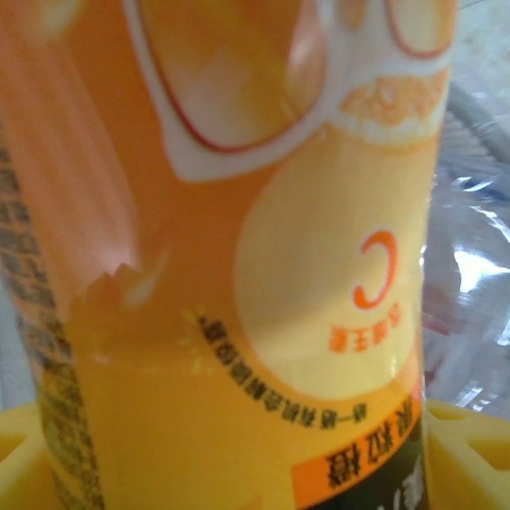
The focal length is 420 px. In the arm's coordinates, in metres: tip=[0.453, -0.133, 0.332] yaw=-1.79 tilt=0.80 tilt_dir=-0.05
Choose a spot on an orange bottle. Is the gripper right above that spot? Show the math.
Orange bottle: pixel (196, 174)
Spot straight below the gripper: (248, 411)
Error right in the picture ≈ 0.003 m
Error up in the picture ≈ 0.026 m
Picture right, in the arm's axes = (cos(yaw), sin(yaw)) = (cos(-1.79), sin(-1.79)) = (-0.217, -0.976)
Picture up, in the arm's axes = (-sin(yaw), cos(yaw)) = (0.976, -0.217)
Move = error right × picture right + error up × picture up = 0.003 × (-0.217, -0.976) + 0.026 × (0.976, -0.217) = (0.025, -0.009) m
New position = tip + move = (0.453, -0.133) + (0.025, -0.009) = (0.478, -0.142) m
Distance to move = √(0.025² + (-0.009)²) = 0.027 m
Lined up (within 0.02 m)? 0.027 ≥ 0.02, so no
